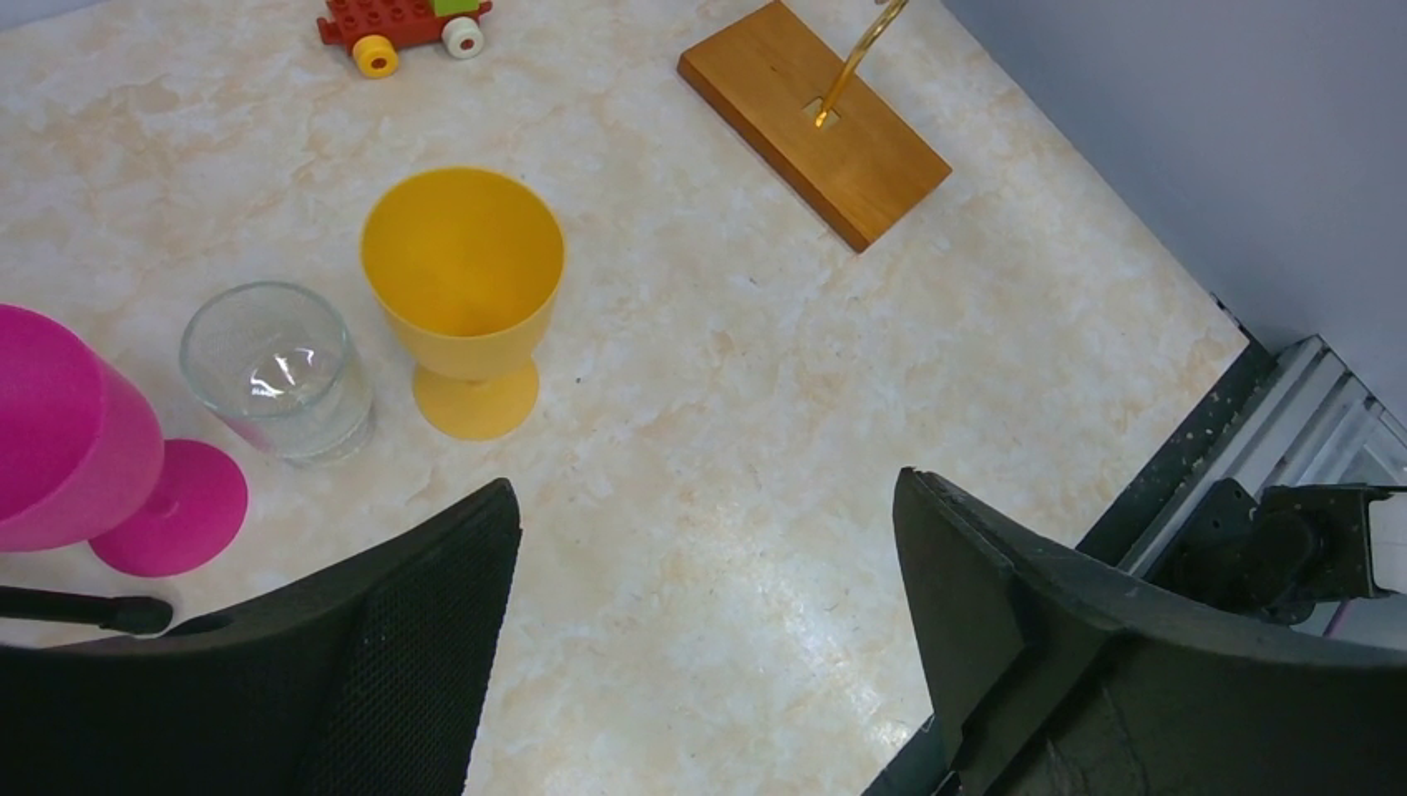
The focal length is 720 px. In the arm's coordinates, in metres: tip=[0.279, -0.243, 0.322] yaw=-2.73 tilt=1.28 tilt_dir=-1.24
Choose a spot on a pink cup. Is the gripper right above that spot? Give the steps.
Pink cup: pixel (120, 490)
Spot straight below the gripper: (587, 629)
Error right in the image ~ -0.191 m
Error up in the image ~ 0.033 m
Image right, in the arm's axes = (cos(yaw), sin(yaw)) = (cos(-2.73), sin(-2.73)) = (-0.916, -0.400)
Image up, in the arm's axes = (-sin(yaw), cos(yaw)) = (0.400, -0.916)
Move = error right * image right + error up * image up = -0.191 * (-0.916, -0.400) + 0.033 * (0.400, -0.916) = (0.188, 0.046) m
Goal = tip + move = (0.279, -0.243) + (0.188, 0.046) = (0.467, -0.197) m
Distance to move = sqrt(0.188**2 + 0.046**2) = 0.194 m
Lined up (within 0.02 m)? 0.194 >= 0.02, so no
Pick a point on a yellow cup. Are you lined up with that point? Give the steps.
Yellow cup: pixel (462, 236)
Spot straight below the gripper: (587, 629)
Error right in the image ~ -0.085 m
Error up in the image ~ 0.171 m
Image right, in the arm's axes = (cos(yaw), sin(yaw)) = (cos(-2.73), sin(-2.73)) = (-0.916, -0.400)
Image up, in the arm's axes = (-sin(yaw), cos(yaw)) = (0.400, -0.916)
Move = error right * image right + error up * image up = -0.085 * (-0.916, -0.400) + 0.171 * (0.400, -0.916) = (0.146, -0.123) m
Goal = tip + move = (0.279, -0.243) + (0.146, -0.123) = (0.425, -0.366) m
Distance to move = sqrt(0.146**2 + (-0.123)**2) = 0.191 m
Lined up (within 0.02 m)? 0.191 >= 0.02, so no
